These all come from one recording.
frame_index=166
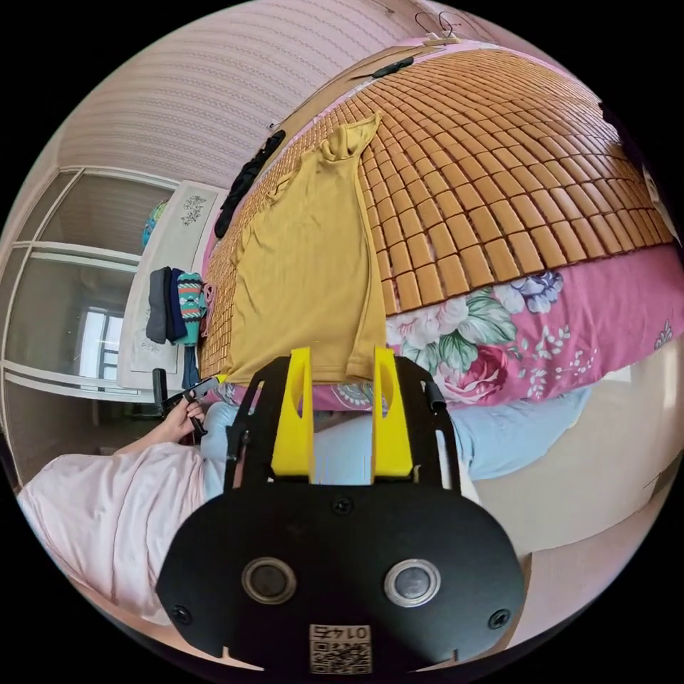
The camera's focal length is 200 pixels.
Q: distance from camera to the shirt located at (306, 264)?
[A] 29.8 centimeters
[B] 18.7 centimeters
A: [A]
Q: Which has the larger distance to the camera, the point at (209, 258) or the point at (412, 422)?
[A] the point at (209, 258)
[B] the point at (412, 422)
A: [A]
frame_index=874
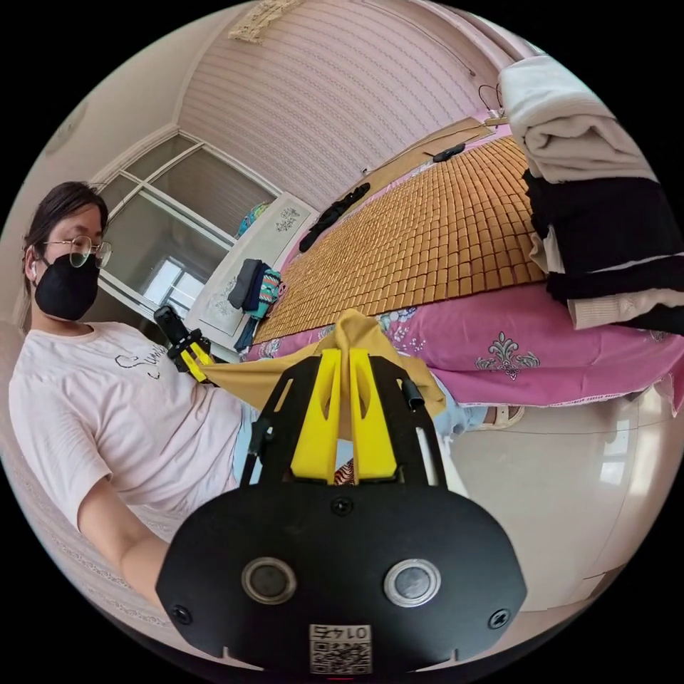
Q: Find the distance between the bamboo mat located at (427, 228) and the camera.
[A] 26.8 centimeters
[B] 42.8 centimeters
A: [B]
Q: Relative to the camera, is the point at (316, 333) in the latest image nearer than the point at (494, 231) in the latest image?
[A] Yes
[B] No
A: [B]
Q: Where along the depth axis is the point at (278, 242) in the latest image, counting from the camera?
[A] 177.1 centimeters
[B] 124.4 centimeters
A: [A]
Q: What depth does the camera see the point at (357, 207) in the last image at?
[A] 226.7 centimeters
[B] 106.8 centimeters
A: [B]
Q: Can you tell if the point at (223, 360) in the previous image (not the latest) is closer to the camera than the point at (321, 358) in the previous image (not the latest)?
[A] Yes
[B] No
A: [B]
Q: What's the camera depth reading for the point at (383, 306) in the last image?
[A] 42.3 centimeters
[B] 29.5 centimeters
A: [A]
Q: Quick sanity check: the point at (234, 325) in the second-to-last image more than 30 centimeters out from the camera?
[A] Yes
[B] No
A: [A]
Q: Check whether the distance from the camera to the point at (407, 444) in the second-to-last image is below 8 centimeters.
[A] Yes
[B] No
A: [A]
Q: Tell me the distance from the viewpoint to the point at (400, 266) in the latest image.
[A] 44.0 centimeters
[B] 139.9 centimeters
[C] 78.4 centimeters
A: [A]
